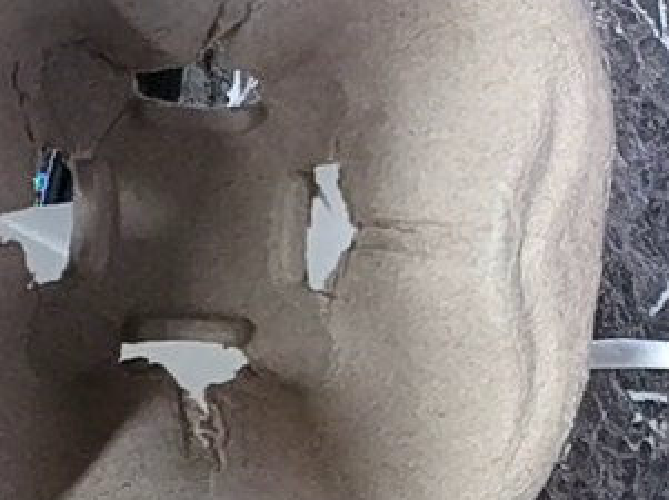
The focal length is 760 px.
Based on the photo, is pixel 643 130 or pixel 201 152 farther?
pixel 643 130

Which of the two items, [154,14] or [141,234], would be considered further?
[141,234]

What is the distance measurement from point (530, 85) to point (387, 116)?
0.96 inches

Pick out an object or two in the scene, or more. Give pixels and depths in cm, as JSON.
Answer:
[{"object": "carrier", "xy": [212, 118], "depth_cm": 11.9}]

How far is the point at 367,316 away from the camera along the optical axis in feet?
0.386

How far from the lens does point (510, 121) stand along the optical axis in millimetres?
95

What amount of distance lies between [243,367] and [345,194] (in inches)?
1.32

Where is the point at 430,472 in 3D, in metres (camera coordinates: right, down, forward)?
(0.014, 0.031, 0.105)

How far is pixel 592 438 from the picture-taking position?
16.53 inches

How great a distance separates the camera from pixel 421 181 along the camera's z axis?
4.19 inches

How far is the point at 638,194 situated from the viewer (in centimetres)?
49.4

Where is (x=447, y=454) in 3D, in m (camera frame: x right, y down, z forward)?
(0.016, 0.029, 0.104)

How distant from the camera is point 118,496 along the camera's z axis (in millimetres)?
96

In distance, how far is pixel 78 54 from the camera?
10.8 centimetres

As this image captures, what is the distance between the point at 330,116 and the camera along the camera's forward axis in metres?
0.117

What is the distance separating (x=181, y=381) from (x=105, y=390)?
0.013 metres

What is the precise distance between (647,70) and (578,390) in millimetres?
516
